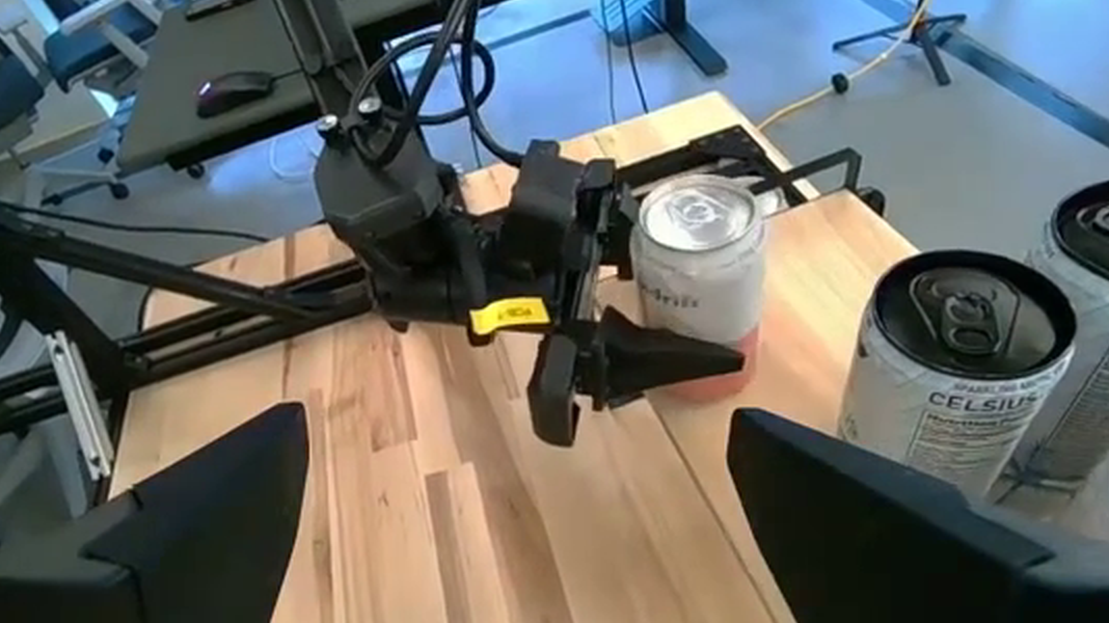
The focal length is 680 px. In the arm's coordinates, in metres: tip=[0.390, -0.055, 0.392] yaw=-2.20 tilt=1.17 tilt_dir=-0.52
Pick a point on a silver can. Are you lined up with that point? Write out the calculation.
Silver can: at (702, 262)
Where the gripper would land if lowered straight down: below the image
Gap right in the image ≈ 0.064 m
Gap up in the image ≈ 0.177 m
Image right, in the arm's axes = (cos(yaw), sin(yaw)) = (cos(-2.20), sin(-2.20)) = (-0.589, -0.808)
Image up, in the arm's axes = (-sin(yaw), cos(yaw)) = (0.808, -0.589)
Move = gap right × image right + gap up × image up = 0.064 × (-0.589, -0.808) + 0.177 × (0.808, -0.589) = (0.105, -0.156) m
Target = tip + move = (0.390, -0.055) + (0.105, -0.156) = (0.495, -0.211) m
Distance to move = √(0.105² + (-0.156)²) = 0.188 m
Lined up (within 0.02 m)? 0.188 ≥ 0.02, so no
